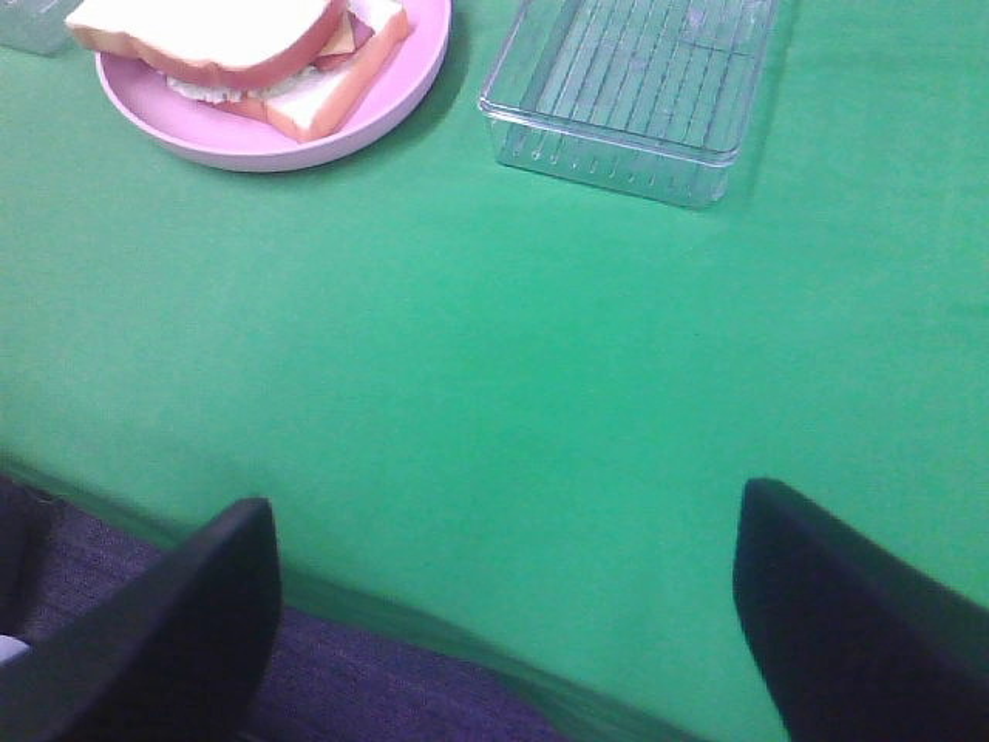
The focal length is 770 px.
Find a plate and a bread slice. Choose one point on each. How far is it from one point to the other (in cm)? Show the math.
Plate: pixel (204, 135), depth ≈ 43.8 cm
Bread slice: pixel (241, 45), depth ≈ 41.6 cm
Gap in the image plane ≈ 5.0 cm
Depth gap = 43.8 − 41.6 = 2.2 cm
Distance = √(gap in the image plane² + depth gap²) = √(5.0² + 2.2²) = 5.5 cm
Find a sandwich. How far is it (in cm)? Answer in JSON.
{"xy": [289, 65], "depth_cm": 41.9}
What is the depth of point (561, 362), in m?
0.375
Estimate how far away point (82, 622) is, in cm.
8.1
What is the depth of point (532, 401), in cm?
36.6
